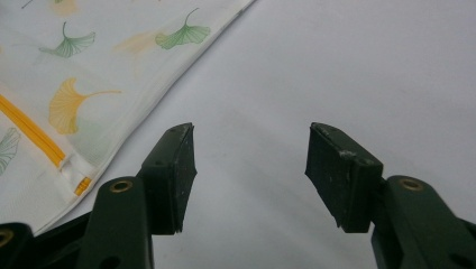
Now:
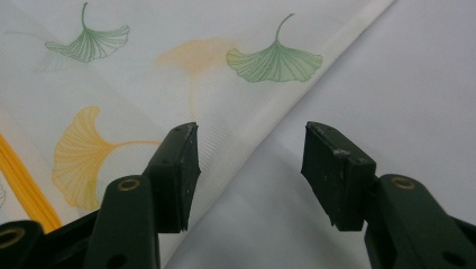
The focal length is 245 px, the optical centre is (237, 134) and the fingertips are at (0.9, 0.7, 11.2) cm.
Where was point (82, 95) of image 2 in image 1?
[65, 75]
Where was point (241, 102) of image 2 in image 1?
[162, 62]
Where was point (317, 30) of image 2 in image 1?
[209, 14]
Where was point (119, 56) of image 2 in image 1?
[89, 51]
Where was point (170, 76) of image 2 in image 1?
[121, 57]
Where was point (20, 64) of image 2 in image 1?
[23, 63]
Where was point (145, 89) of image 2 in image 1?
[106, 66]
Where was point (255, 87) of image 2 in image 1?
[170, 51]
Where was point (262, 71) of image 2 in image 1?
[174, 42]
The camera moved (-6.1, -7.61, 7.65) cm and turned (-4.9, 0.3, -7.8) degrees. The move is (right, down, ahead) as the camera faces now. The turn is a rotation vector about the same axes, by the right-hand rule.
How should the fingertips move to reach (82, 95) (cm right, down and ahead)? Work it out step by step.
Same point in image 1: (65, 75)
Lens distortion: small
Corrected for the turn = (65, 75) rotated by (4.9, -0.3, 7.8) degrees = (69, 28)
Disparity in y = 28 − 95 = -67 px
Pixels from centre = 28 − 134 = -106 px
Depth = (focal length × move down − pixels from centre × move ahead) / disparity = (245 × (-7.61) − (-106) × 7.65) / (-67) = (-1864.45 − (-810.9)) / (-67) = -1053.55 / (-67) = 15.7 cm
Right of the camera = (x − centre x) × depth / focal length = (82 − 237) × 15.7 / 245 = -9.9 cm
Down from the camera = (y − centre y) × depth / focal length = (95 − 134) × 15.7 / 245 = -2.5 cm
From the fingertips = (right, down, depth) − fingertips = (-9.9, -2.5, 15.7) − (0.9, 0.7, 11.2) = (-10.8, -3.2, 4.5) cm
Would closing now pinch that exact spot? no
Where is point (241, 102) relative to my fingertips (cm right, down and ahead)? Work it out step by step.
Same point in image 1: (162, 62)
Lens distortion: small
Corrected for the turn = (162, 62) rotated by (4.9, -0.3, 7.8) degrees = (170, 28)
Disparity in y = 28 − 102 = -74 px
Pixels from centre = 28 − 134 = -106 px
Depth = (focal length × move down − pixels from centre × move ahead) / disparity = (245 × (-7.61) − (-106) × 7.65) / (-74) = (-1864.45 − (-810.9)) / (-74) = -1053.55 / (-74) = 14.2 cm
Right of the camera = (x − centre x) × depth / focal length = (241 − 237) × 14.2 / 245 = 0.2 cm
Down from the camera = (y − centre y) × depth / focal length = (102 − 134) × 14.2 / 245 = -1.9 cm
From the fingertips = (right, down, depth) − fingertips = (0.2, -1.9, 14.2) − (0.9, 0.7, 11.2) = (-0.7, -2.6, 3.0) cm
Would closing now pinch that exact spot? no
